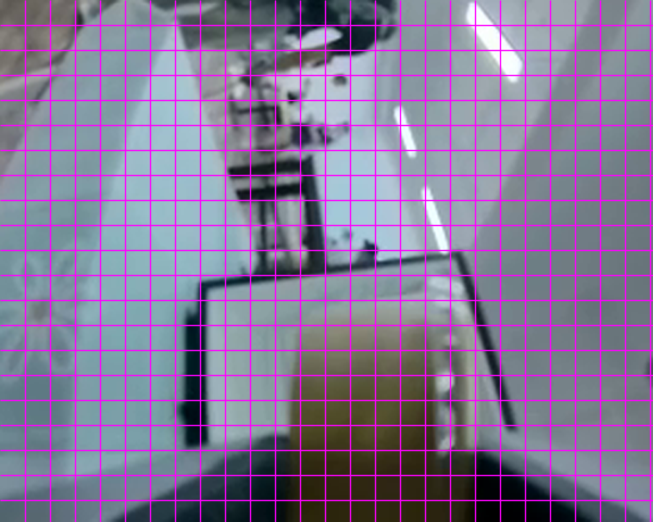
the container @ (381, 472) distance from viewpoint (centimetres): 9.4
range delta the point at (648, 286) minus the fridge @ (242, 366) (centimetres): 126.0
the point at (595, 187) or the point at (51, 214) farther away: point at (595, 187)
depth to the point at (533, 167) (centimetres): 164.8
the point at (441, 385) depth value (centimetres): 9.6
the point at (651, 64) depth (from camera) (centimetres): 100.4
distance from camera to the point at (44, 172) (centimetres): 41.2
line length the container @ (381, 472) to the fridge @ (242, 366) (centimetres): 65.8
